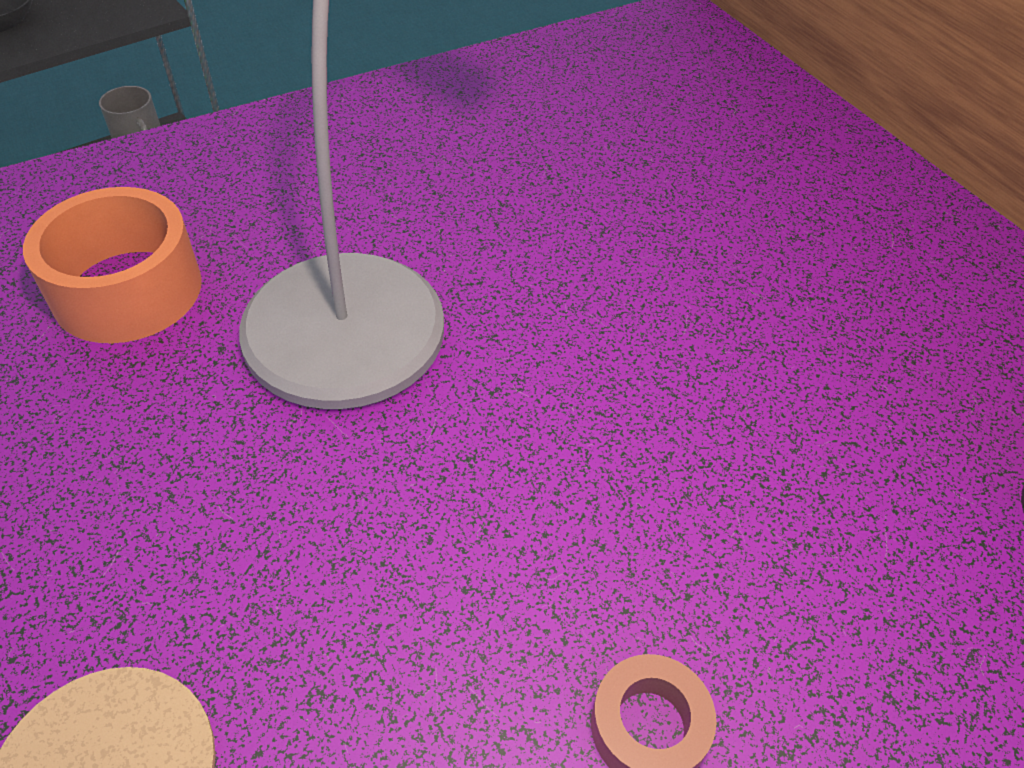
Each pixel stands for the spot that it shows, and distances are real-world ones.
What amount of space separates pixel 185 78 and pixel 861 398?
2.33 metres

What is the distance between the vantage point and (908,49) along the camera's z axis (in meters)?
0.68

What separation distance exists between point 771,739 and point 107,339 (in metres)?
0.44

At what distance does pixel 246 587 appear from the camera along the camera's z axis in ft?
1.49

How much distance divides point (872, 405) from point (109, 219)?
1.649 feet

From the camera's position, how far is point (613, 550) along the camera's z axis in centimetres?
47.4

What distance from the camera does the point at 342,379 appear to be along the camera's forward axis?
522 millimetres

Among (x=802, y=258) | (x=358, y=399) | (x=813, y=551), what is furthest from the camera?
(x=802, y=258)

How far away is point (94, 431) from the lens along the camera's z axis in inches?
20.29

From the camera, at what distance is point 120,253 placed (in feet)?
2.00

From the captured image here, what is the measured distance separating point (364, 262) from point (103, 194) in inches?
6.82

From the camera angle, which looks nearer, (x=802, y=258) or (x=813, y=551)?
(x=813, y=551)

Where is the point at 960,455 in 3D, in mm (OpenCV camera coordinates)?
(262, 42, 520)

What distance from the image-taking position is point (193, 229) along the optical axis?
24.79 inches

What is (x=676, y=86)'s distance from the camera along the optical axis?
763mm

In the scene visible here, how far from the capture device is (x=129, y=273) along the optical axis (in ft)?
1.74

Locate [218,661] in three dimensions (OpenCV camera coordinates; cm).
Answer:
(-14.2, 13.4, 43.0)

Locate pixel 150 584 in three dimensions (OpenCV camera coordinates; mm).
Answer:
(-184, 102, 455)

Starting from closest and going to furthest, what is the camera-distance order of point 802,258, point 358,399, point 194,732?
point 194,732, point 358,399, point 802,258

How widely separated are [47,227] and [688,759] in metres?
0.48

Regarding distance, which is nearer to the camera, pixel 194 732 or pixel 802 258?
pixel 194 732

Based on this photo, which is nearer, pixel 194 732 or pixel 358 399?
pixel 194 732

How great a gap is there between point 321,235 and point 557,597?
31.7 centimetres
